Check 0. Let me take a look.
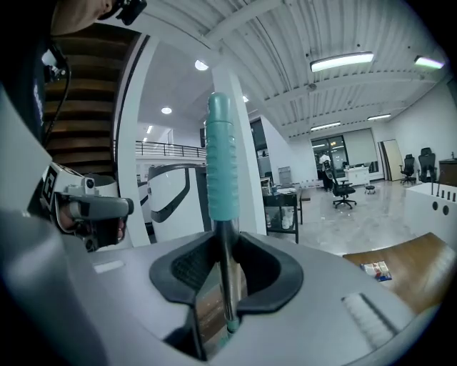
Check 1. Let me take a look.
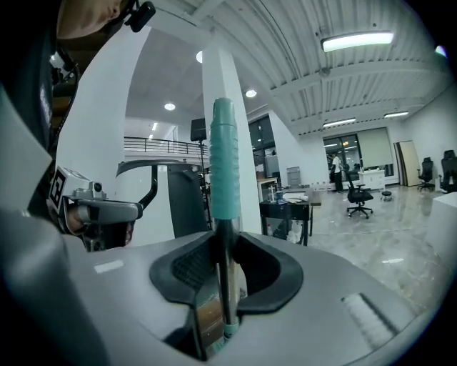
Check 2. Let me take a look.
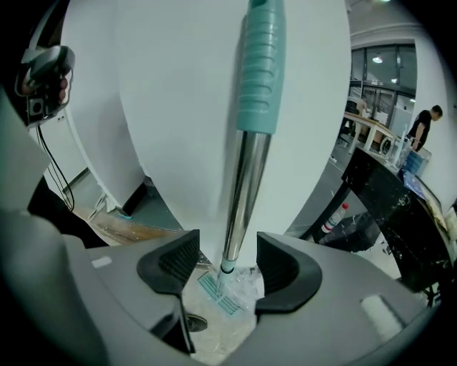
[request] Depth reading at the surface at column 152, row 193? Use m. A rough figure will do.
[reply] Around 0.8 metres.
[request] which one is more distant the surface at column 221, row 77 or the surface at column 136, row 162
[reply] That would be the surface at column 136, row 162.
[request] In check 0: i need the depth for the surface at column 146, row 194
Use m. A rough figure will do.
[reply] That's 1.8 metres.
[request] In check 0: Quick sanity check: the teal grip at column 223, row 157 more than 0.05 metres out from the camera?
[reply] Yes.
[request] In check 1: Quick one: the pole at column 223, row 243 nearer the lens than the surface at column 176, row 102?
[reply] Yes.
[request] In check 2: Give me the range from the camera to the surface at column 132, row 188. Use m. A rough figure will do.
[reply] Around 0.7 metres.
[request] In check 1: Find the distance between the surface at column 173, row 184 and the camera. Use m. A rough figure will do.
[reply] About 0.7 metres.
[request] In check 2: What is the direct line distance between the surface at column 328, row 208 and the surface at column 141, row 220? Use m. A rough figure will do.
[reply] Close to 1.2 metres.
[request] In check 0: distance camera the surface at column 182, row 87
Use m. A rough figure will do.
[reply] About 3.7 metres from the camera.
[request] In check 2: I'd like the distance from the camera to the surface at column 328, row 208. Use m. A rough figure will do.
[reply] It's 0.4 metres away.
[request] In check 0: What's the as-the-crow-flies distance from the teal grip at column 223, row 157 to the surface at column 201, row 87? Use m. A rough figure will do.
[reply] Estimated: 6.0 metres.
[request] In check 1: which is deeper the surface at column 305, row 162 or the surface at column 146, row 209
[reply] Probably the surface at column 305, row 162.
